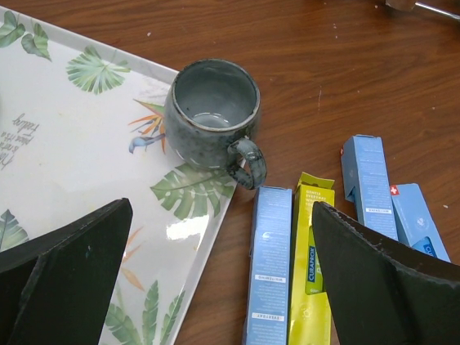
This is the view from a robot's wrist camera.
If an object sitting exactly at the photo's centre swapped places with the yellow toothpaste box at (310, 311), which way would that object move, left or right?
right
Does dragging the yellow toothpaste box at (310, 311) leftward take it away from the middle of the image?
no
